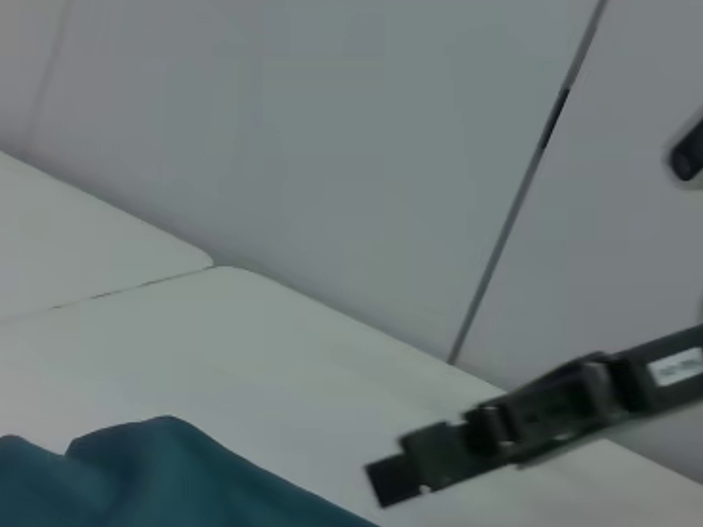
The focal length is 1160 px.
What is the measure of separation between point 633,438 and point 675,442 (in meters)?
0.026

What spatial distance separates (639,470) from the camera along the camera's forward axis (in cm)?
76.7

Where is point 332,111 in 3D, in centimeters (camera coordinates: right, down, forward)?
(-1.4, -11.1, 84.7)

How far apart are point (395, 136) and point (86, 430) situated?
14.95 inches

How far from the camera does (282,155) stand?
2.837ft

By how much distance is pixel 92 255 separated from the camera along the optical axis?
775 mm

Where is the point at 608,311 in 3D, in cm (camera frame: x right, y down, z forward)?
(17.2, 3.2, 80.3)

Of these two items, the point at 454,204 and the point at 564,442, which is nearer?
the point at 564,442

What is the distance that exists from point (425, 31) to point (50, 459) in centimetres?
46.1

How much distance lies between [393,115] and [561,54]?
121mm

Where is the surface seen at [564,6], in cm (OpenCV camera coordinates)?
(13.8, -16.9, 78.2)

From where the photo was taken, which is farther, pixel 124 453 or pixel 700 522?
pixel 700 522

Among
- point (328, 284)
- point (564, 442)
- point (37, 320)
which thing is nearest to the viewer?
point (564, 442)

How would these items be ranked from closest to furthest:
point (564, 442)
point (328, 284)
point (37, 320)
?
point (564, 442) → point (37, 320) → point (328, 284)

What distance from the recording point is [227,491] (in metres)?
0.502

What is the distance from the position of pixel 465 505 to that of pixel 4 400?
24.4cm

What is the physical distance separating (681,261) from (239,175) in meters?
0.321

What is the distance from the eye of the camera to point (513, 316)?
2.708ft

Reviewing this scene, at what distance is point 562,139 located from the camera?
2.610 ft

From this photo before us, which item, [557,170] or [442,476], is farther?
[557,170]

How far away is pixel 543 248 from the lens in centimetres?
81.1

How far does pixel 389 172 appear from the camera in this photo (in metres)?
0.839

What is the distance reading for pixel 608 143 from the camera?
78.6 cm
